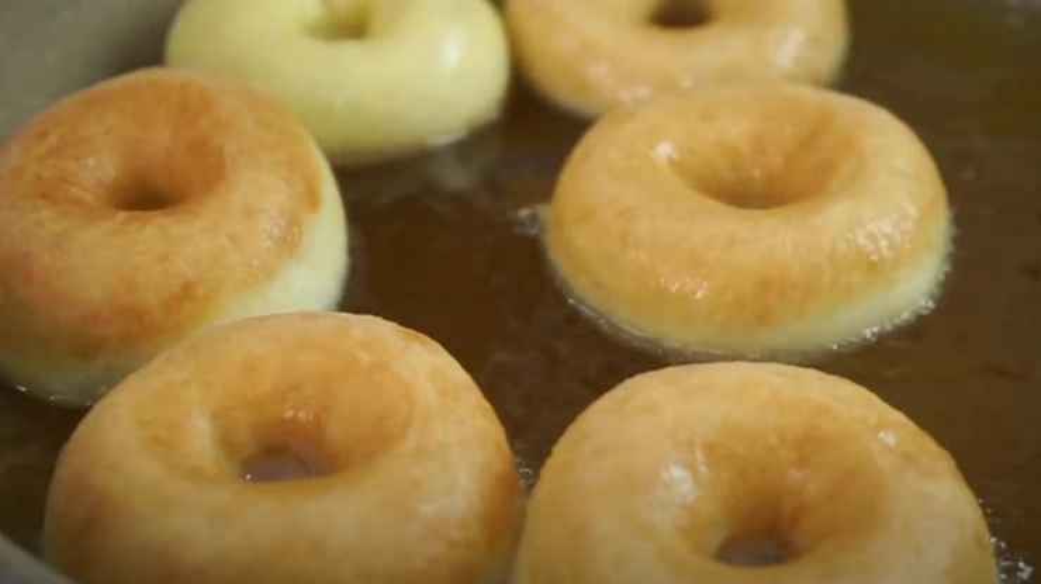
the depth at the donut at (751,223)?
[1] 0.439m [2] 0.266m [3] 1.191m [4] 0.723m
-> [1]
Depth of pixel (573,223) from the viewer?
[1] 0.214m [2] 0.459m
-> [2]
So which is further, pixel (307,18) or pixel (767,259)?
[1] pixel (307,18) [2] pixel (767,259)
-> [1]
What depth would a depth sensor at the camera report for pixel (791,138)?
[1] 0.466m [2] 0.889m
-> [1]
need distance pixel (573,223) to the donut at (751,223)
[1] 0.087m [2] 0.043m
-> [2]
